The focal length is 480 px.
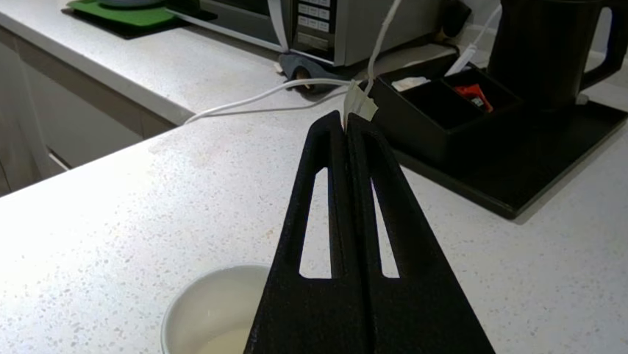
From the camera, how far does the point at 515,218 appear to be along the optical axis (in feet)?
1.659

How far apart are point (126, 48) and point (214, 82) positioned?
23.2 cm

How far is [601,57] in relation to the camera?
0.782 metres

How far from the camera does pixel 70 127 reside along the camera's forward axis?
41.95 inches

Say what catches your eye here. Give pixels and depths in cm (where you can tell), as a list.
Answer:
- white string (396, 1)
- small pale tag (359, 101)
- kettle (549, 43): 59.9 cm
- black tray (538, 167): 56.8 cm
- cup (207, 333): 29.0 cm

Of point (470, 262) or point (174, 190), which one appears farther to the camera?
point (174, 190)

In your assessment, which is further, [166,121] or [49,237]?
[166,121]

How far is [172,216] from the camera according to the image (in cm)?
50.1

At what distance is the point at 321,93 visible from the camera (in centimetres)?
74.5

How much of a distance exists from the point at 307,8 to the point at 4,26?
2.650 ft

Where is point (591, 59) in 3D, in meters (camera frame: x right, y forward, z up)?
(0.452, 0.784, 0.192)

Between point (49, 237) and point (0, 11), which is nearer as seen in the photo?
point (49, 237)

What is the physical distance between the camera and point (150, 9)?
1.024 metres

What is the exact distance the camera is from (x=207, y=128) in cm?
64.9

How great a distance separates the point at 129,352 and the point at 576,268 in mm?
394

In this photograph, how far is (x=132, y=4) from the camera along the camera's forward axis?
1.011 m

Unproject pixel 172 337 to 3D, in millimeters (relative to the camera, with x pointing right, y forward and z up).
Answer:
(-79, 272, -89)

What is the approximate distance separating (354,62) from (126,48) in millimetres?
426
